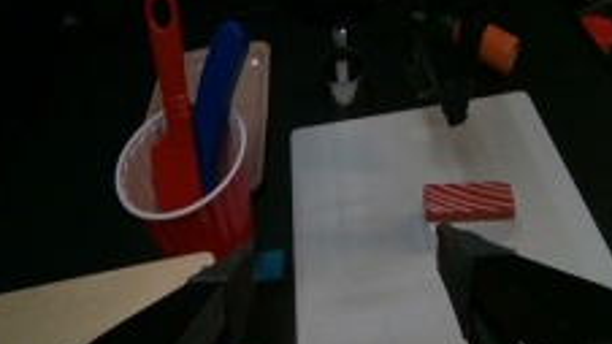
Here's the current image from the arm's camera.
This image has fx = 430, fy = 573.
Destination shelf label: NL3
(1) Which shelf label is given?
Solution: NL3
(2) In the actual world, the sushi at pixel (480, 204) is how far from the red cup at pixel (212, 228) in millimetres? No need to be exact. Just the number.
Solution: 222
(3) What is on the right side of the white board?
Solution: It looks like a piece of toy salmon sushi, with a striped red top and a white base.
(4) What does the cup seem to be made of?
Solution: It seems to be made of plastic.
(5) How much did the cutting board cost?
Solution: I can't tell its price from the photo.
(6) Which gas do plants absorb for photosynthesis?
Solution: Carbon dioxide
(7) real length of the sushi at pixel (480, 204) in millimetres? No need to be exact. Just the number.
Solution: 75
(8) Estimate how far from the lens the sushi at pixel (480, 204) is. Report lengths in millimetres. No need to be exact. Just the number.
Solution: 364
